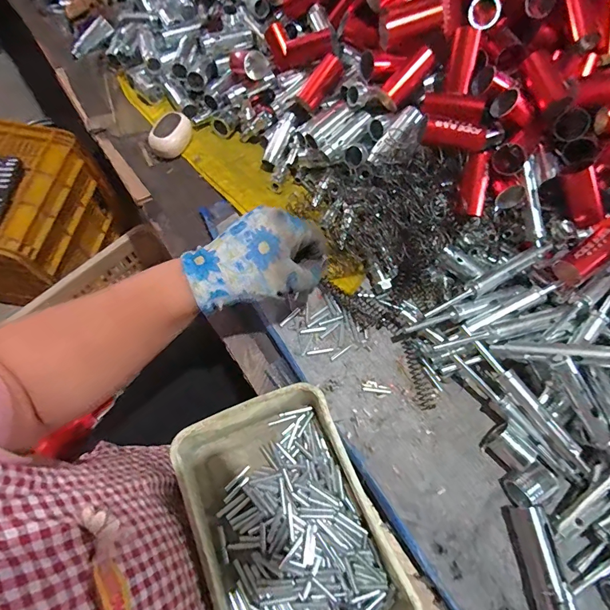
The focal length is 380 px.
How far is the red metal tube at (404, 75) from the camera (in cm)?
41.1
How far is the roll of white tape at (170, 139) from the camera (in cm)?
49.4
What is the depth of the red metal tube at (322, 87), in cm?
46.6
